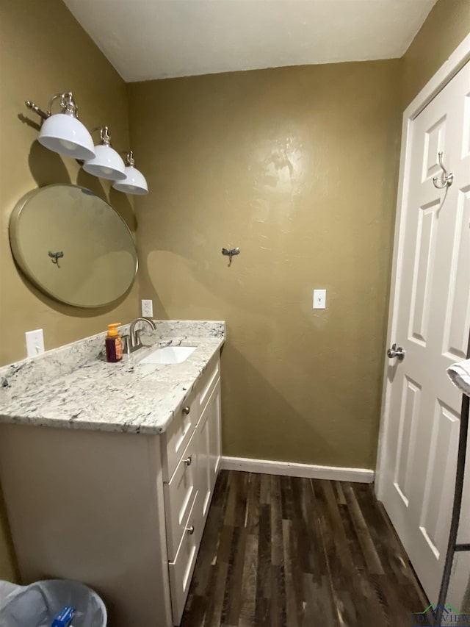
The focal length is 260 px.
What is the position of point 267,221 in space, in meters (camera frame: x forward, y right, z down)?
(1.57, 0.20, -0.56)

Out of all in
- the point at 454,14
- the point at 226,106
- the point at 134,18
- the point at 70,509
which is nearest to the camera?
the point at 70,509

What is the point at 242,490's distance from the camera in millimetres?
1632

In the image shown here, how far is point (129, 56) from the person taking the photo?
139 centimetres

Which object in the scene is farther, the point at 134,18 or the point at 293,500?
the point at 293,500

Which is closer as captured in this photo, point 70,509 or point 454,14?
point 70,509

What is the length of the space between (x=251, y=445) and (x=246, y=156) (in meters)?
1.86

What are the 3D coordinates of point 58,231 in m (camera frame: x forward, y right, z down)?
(1.11, -0.76, -0.35)

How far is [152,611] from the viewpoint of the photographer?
869mm

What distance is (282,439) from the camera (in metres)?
1.74

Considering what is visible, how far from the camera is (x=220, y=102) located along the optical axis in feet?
4.98

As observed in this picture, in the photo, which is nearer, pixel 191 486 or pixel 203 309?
pixel 191 486

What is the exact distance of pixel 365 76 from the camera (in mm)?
1408

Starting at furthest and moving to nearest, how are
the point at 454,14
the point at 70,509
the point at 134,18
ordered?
1. the point at 134,18
2. the point at 454,14
3. the point at 70,509

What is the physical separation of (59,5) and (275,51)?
3.24 ft

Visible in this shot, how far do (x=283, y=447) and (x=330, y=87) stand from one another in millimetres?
2189

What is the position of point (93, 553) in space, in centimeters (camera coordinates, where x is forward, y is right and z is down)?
(86, -47, 81)

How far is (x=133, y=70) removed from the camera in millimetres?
1484

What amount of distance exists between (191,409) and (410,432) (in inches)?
42.5

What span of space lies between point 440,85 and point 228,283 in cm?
129

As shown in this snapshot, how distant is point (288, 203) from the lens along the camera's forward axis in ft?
5.04

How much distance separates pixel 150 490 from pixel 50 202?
45.1 inches

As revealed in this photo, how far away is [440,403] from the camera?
3.45 feet
